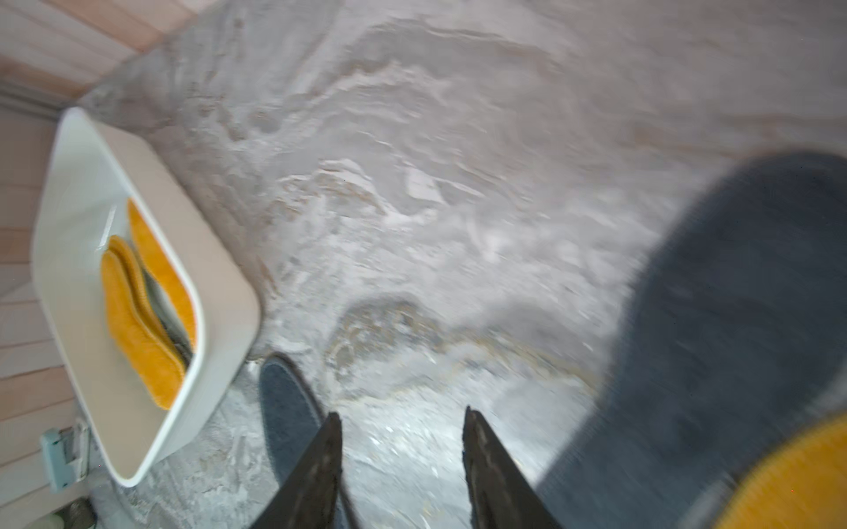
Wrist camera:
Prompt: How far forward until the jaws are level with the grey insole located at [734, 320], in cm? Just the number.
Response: 6.0

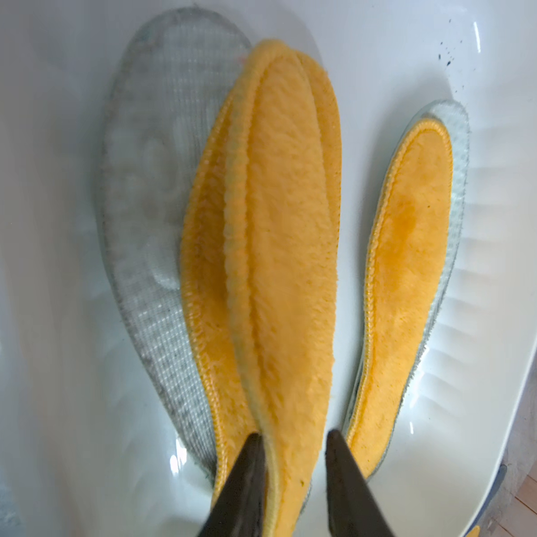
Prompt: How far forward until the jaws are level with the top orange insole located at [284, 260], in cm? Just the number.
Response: 2.5

